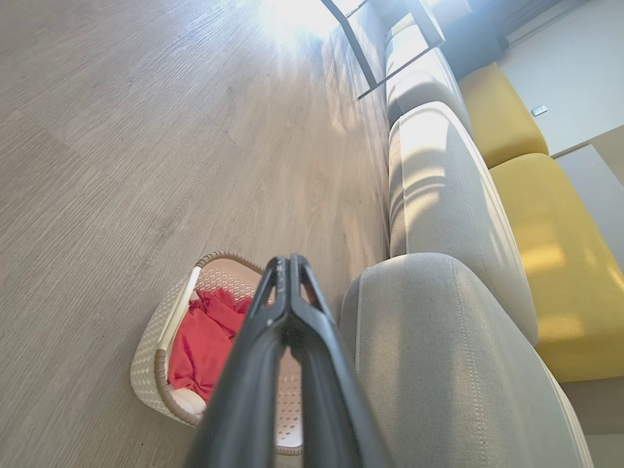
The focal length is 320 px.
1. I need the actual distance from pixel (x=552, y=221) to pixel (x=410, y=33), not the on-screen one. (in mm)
1893
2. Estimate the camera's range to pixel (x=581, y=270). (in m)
1.306
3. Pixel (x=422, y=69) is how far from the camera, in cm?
195.9
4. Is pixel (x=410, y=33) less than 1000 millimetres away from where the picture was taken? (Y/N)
N
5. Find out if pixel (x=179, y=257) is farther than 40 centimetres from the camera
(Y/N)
Y
